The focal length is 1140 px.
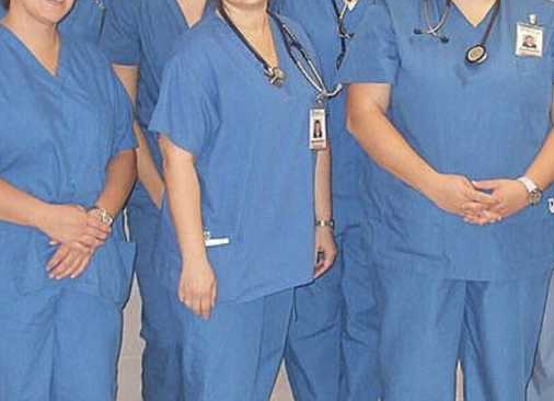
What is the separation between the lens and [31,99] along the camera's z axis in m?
2.25

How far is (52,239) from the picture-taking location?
7.54 ft

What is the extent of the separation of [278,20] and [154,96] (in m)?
0.43

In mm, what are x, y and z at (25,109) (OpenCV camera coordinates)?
(-495, -180, 2244)

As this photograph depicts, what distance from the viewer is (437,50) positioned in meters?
2.40

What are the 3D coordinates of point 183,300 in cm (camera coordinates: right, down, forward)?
(-19, 21, 235)

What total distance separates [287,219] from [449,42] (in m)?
0.51

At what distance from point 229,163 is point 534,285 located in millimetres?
750

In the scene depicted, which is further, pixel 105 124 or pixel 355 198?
pixel 355 198

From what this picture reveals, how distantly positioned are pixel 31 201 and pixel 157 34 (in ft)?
2.04

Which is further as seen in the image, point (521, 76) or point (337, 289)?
point (337, 289)

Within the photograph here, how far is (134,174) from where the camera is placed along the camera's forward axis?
2.47 m

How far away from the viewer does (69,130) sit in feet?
7.51

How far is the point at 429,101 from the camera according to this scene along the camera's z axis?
2408 millimetres

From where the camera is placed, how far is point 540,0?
251 centimetres

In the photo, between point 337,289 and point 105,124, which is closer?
point 105,124

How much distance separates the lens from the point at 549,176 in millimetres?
2437

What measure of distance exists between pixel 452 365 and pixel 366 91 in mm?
643

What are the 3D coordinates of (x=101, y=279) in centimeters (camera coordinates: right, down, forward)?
(-36, 16, 237)

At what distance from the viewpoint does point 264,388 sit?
2.50m

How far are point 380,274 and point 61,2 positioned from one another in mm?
930
